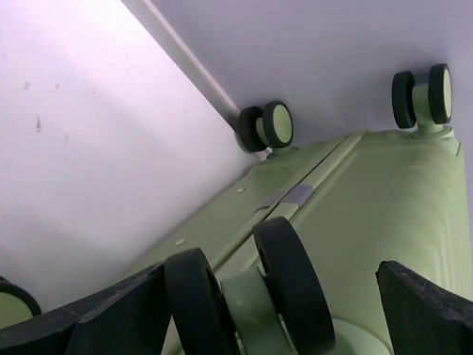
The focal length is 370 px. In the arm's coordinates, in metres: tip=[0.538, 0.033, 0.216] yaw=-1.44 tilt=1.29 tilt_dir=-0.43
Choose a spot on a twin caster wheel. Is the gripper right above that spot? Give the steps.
Twin caster wheel: at (289, 285)
Going straight down, the gripper lands at: (23, 259)
Offset right in the image ≈ -0.028 m (as if seen from straight overhead; perspective puts the point's pixel right of the landing spot)
Offset up in the image ≈ -0.005 m
Image right, in the arm's axes = (cos(yaw), sin(yaw)) = (cos(-1.44), sin(-1.44)) = (0.130, -0.991)
Image up, in the arm's axes = (-sin(yaw), cos(yaw)) = (0.991, 0.130)
Move = offset right × image right + offset up × image up = -0.028 × (0.130, -0.991) + (-0.005) × (0.991, 0.130) = (-0.009, 0.027) m
Target = tip + move = (0.538, 0.033) + (-0.009, 0.027) = (0.529, 0.060) m
Length of the move = √((-0.009)² + 0.027²) = 0.028 m
Lined up (within 0.02 m)? 0.028 ≥ 0.02, so no
